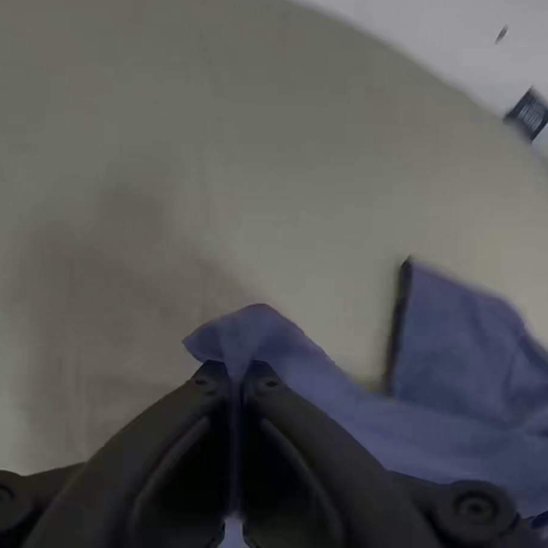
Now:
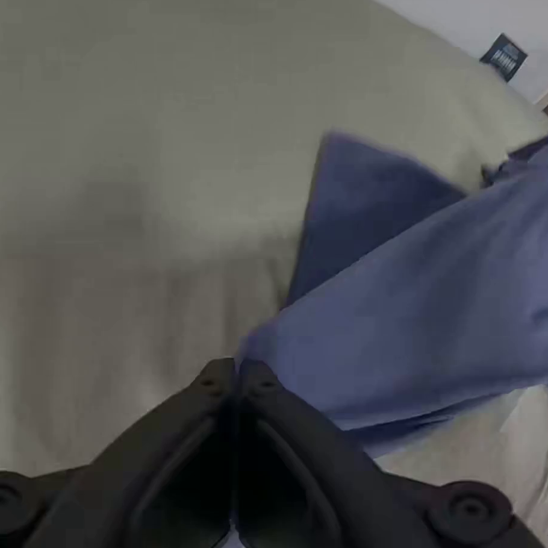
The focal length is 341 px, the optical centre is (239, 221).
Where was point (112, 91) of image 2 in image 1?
[57, 167]
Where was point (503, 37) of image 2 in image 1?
[531, 91]
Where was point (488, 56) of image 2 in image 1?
[514, 113]
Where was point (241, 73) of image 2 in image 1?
[220, 145]
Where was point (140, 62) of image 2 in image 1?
[98, 128]
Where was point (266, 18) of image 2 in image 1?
[266, 69]
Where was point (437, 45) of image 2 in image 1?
[461, 101]
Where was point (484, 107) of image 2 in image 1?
[507, 176]
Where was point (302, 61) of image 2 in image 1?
[300, 128]
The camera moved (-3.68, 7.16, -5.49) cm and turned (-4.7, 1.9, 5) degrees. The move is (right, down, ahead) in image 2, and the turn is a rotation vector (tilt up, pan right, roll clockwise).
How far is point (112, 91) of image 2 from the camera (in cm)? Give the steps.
Same point in image 1: (57, 167)
Lens distortion: too large to triangulate
Depth: about 28.7 cm
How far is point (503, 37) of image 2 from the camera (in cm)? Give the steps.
Same point in image 1: (531, 91)
Lens distortion: too large to triangulate
Depth: about 77.5 cm
